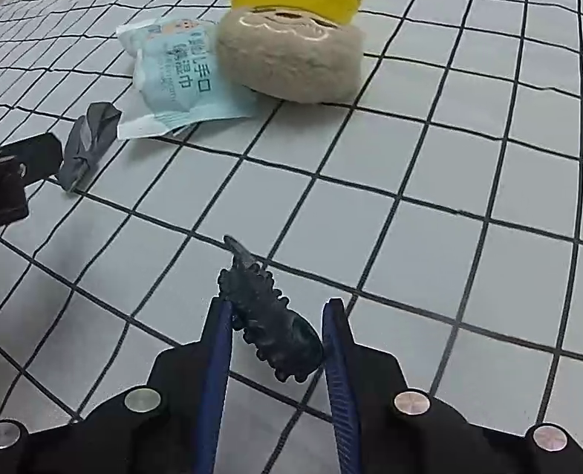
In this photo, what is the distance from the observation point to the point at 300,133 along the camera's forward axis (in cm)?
21.9

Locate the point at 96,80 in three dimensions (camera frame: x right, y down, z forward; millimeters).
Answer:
(-140, -112, 295)

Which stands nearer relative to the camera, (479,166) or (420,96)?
(479,166)

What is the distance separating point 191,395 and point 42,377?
128mm

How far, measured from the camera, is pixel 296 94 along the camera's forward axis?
21.0 cm

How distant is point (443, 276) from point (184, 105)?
0.153m

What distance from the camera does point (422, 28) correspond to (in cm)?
25.1

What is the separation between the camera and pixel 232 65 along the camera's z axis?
210 millimetres

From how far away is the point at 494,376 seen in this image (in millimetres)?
137

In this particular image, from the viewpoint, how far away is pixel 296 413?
14.5 cm

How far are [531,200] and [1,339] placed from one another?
247mm

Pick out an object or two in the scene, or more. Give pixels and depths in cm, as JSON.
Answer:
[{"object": "checked tablecloth", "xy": [459, 120], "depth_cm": 20.3}, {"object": "cloth", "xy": [88, 143], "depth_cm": 23.2}]

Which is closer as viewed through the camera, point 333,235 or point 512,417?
point 512,417

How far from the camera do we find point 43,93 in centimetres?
30.4

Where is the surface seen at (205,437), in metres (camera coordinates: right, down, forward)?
(-0.015, 0.035, 0.073)

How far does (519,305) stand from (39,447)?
151 millimetres

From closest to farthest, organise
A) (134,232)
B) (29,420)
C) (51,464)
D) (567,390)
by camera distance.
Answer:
(51,464), (567,390), (29,420), (134,232)

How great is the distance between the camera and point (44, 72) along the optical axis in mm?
327
